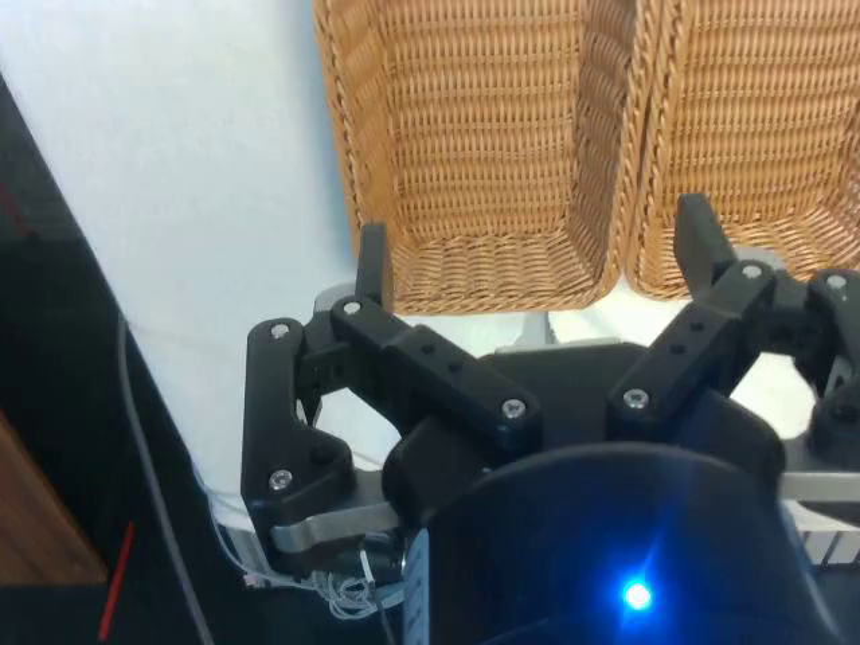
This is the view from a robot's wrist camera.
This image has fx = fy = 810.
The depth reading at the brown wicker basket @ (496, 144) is 60 cm.
